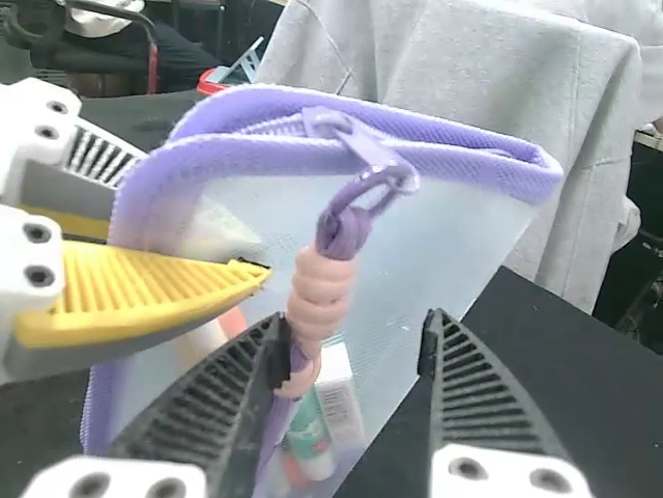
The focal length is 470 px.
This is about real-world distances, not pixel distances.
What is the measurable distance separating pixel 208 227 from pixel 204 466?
0.077 meters

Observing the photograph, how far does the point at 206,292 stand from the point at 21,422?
199mm

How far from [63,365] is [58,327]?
0.054ft

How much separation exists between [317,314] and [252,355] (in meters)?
0.022

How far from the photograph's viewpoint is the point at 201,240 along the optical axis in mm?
146

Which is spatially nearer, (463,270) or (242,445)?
(242,445)

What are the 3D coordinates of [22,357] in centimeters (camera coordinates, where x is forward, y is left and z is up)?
(10.7, 6.9, -2.6)

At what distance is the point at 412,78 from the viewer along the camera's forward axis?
64.2 centimetres

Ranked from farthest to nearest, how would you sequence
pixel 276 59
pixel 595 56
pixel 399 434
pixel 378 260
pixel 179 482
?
pixel 276 59, pixel 595 56, pixel 399 434, pixel 378 260, pixel 179 482

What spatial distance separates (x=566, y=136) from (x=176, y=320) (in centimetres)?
57.8

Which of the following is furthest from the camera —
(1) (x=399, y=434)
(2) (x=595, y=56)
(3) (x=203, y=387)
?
(2) (x=595, y=56)

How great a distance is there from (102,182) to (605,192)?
60.0 centimetres

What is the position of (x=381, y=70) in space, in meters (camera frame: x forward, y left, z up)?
(0.665, -0.080, 0.245)

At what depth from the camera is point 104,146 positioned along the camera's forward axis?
15.6 centimetres

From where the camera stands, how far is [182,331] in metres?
0.135

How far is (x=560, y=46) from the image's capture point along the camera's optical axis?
1.788 feet

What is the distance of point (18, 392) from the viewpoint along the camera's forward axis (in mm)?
274

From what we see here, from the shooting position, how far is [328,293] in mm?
125

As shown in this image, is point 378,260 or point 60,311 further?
point 378,260

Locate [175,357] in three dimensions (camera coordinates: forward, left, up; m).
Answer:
(0.167, 0.053, -0.040)

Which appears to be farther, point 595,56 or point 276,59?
point 276,59

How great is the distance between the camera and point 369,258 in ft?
0.568

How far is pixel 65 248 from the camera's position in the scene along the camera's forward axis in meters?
0.117
